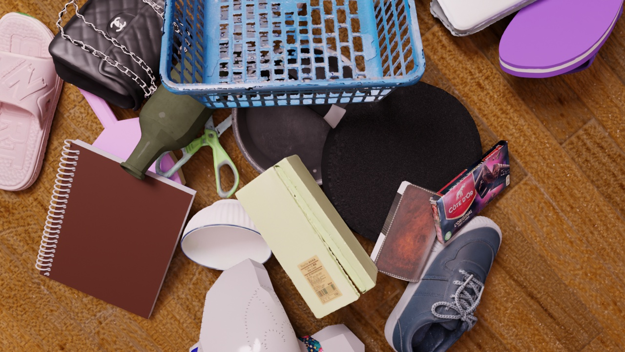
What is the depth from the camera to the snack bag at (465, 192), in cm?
59.6
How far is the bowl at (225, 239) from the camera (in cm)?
59.8
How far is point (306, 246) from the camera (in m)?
0.517
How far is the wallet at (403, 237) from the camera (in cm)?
59.1
